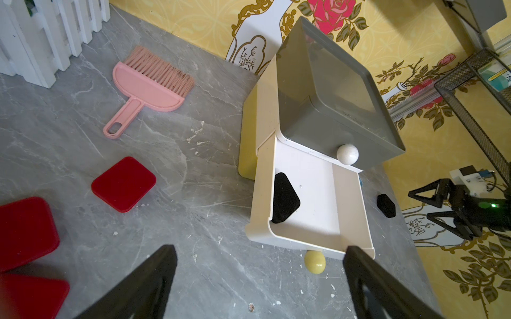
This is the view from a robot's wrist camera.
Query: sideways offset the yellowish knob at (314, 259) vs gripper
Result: My estimate is 7.9 centimetres right.
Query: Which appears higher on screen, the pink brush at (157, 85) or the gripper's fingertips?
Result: The pink brush at (157, 85) is higher in the frame.
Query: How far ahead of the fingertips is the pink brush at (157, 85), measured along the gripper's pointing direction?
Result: 30.0 centimetres more.
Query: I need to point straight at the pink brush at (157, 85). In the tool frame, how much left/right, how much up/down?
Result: It's 19.2 centimetres left and 4.4 centimetres up in the gripper's frame.
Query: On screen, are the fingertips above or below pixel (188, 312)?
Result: In the photo, the fingertips are above pixel (188, 312).
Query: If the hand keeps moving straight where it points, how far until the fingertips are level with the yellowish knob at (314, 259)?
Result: 9.4 centimetres forward.
